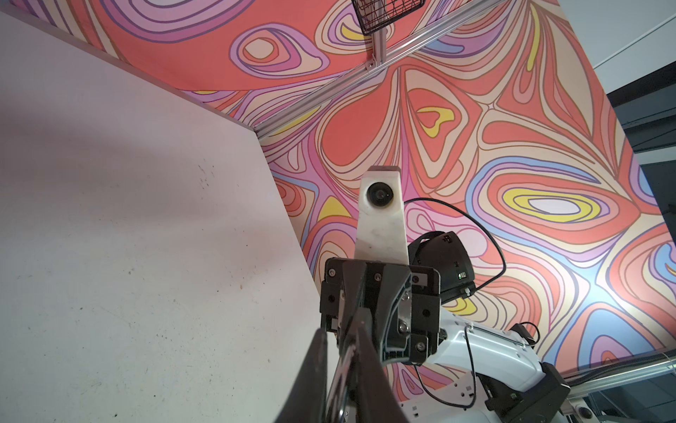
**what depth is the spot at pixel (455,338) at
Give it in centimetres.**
31.7 cm

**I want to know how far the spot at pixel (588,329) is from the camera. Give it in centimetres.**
65.7 cm

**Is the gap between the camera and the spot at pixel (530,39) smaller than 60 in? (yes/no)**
Yes

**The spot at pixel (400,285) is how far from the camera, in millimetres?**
171 mm

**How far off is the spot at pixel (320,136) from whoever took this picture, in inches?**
31.3 in

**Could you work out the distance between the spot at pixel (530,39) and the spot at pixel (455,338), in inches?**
31.6 in

